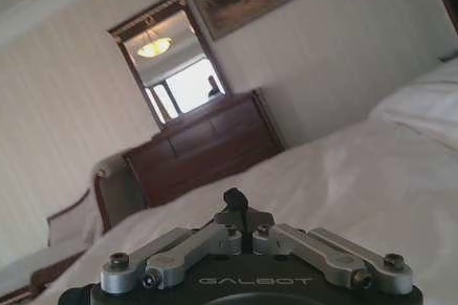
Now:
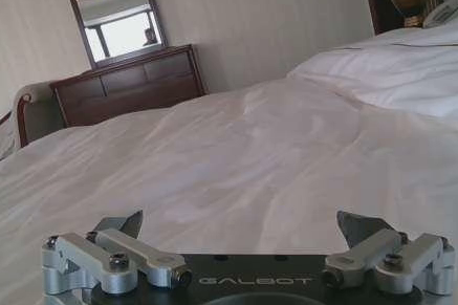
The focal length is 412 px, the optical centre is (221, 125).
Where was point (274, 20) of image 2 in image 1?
[338, 45]
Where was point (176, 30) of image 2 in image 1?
[238, 76]
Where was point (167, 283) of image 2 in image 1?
moved
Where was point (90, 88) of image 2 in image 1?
[161, 151]
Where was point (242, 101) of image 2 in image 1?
[322, 166]
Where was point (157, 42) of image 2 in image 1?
[220, 92]
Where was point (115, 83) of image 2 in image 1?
[185, 142]
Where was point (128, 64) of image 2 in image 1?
[194, 121]
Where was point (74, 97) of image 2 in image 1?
[147, 164]
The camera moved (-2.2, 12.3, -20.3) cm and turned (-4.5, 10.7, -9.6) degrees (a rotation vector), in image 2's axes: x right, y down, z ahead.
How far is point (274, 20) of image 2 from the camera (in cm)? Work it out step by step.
In image 1: (338, 45)
Lens distortion: small
Without the rotation = (338, 45) rotated by (4.5, -10.7, 9.6) degrees = (274, 29)
Shift in y = 29 - 20 = 9 px, too small to triangulate
Depth: about 356.5 cm
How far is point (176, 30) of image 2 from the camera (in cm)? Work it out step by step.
In image 1: (238, 76)
Lens distortion: small
Without the rotation = (238, 76) rotated by (4.5, -10.7, 9.6) degrees = (172, 39)
Shift in y = 39 - 30 = 9 px, too small to triangulate
Depth: about 358.5 cm
